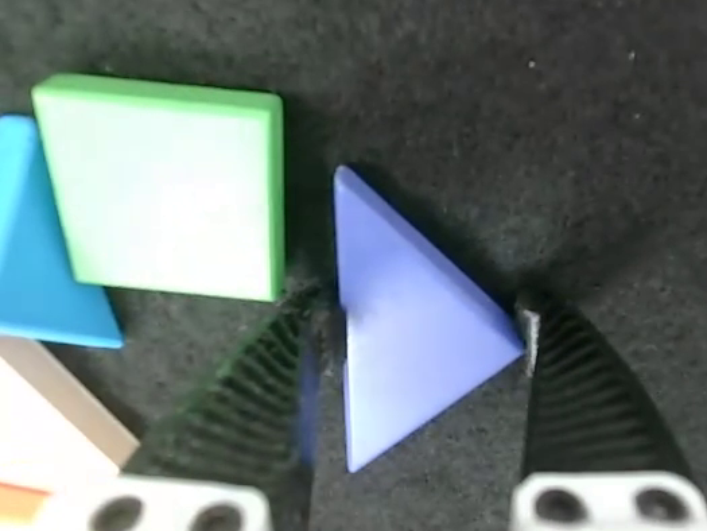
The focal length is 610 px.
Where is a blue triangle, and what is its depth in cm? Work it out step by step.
Pixel: (428, 337)
Endpoints: (347, 319), (503, 311)
Size in pixels = sqrt((503 - 347)^2 + (319 - 311)^2) = 156 px
Real size ≈ 2.9 cm
Depth = focal length * real size / size in pixels = 610 * 2.9 / 156 = 11.3 cm
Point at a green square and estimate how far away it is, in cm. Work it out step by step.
Pixel: (169, 179)
Endpoints: (52, 176), (284, 198)
Size in pixels = sqrt((284 - 52)^2 + (198 - 176)^2) = 233 px
Real size ≈ 3.6 cm
Depth = focal length * real size / size in pixels = 610 * 3.6 / 233 = 9.4 cm
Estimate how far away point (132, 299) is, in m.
0.119
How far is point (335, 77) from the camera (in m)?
0.094
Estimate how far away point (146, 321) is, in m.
0.122
